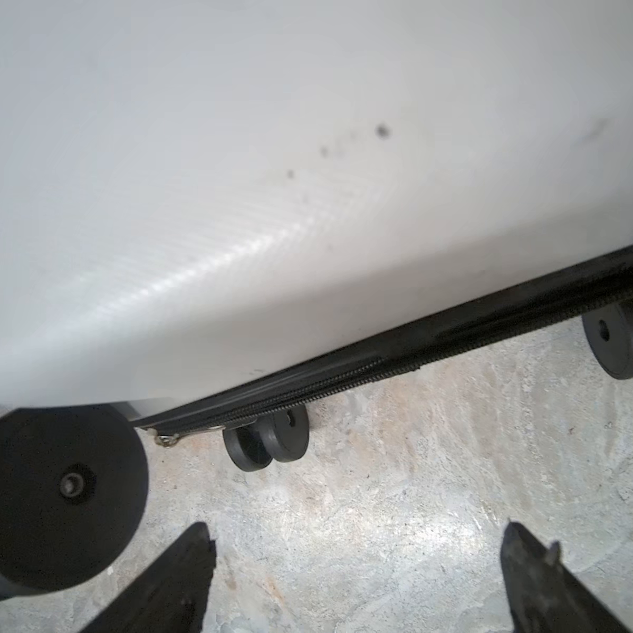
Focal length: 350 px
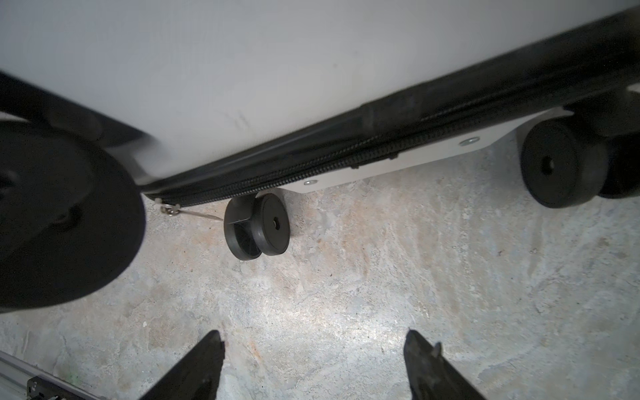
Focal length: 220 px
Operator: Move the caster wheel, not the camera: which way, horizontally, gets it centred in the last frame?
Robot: left
